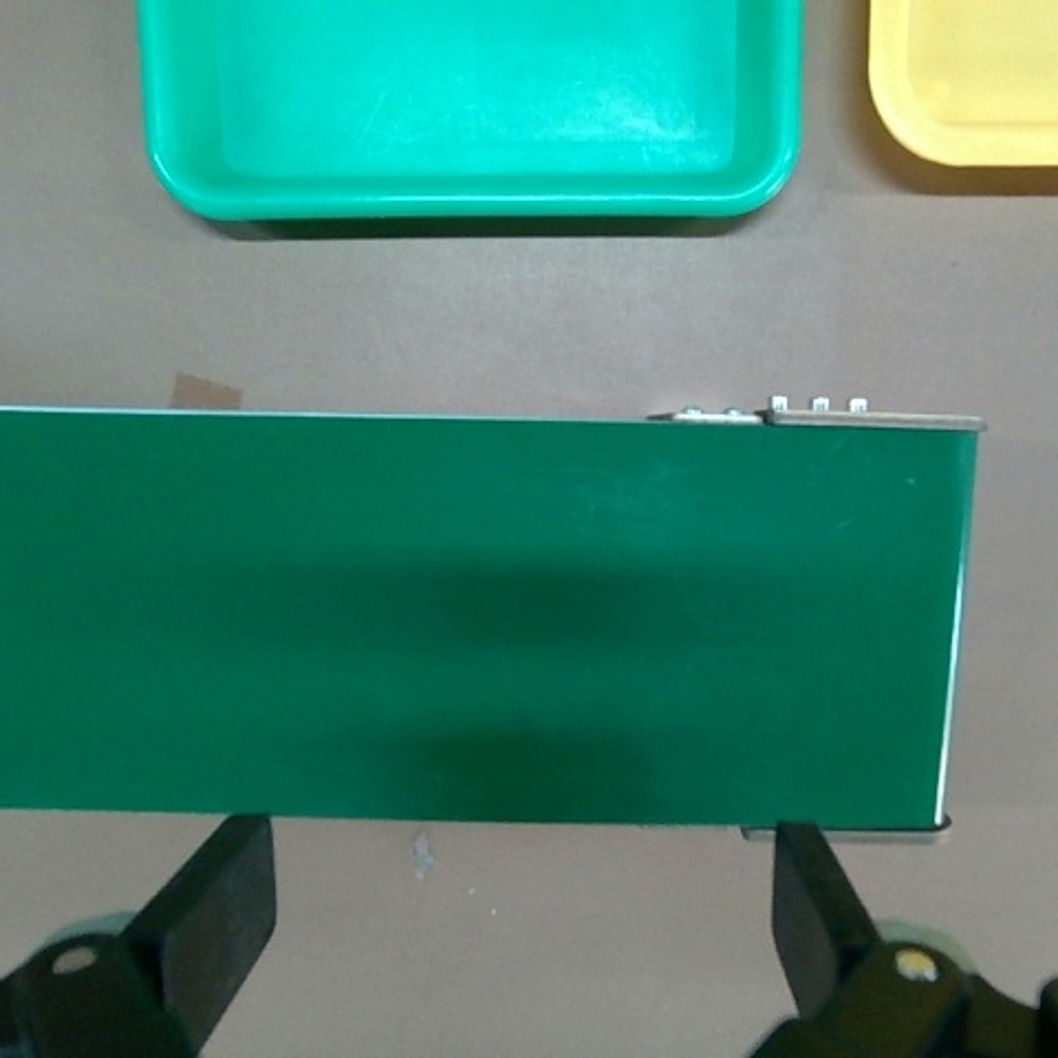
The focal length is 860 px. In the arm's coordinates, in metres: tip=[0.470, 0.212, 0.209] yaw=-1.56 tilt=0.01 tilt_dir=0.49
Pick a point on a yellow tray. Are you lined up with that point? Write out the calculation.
Yellow tray: at (981, 82)
Spot straight below the gripper: (556, 657)
Gap right in the image: about 0.175 m
Gap up in the image: about 0.221 m
Image right, in the arm's axes = (cos(yaw), sin(yaw)) = (cos(-1.56), sin(-1.56)) = (0.011, -1.000)
Image up, in the arm's axes = (-sin(yaw), cos(yaw)) = (1.000, 0.011)
Move = gap right * image right + gap up * image up = 0.175 * (0.011, -1.000) + 0.221 * (1.000, 0.011) = (0.223, -0.173) m
Target = tip + move = (0.470, 0.212) + (0.223, -0.173) = (0.693, 0.039) m
Distance to move = sqrt(0.223^2 + (-0.173)^2) = 0.282 m
Lined up (within 0.02 m)? 0.282 >= 0.02, so no
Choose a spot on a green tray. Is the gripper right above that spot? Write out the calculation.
Green tray: at (300, 109)
Spot straight below the gripper: (556, 657)
Gap right in the image: about -0.104 m
Gap up in the image: about 0.214 m
Image right, in the arm's axes = (cos(yaw), sin(yaw)) = (cos(-1.56), sin(-1.56)) = (0.011, -1.000)
Image up, in the arm's axes = (-sin(yaw), cos(yaw)) = (1.000, 0.011)
Move = gap right * image right + gap up * image up = -0.104 * (0.011, -1.000) + 0.214 * (1.000, 0.011) = (0.213, 0.106) m
Target = tip + move = (0.470, 0.212) + (0.213, 0.106) = (0.683, 0.318) m
Distance to move = sqrt(0.213^2 + 0.106^2) = 0.238 m
Lined up (within 0.02 m)? 0.238 >= 0.02, so no
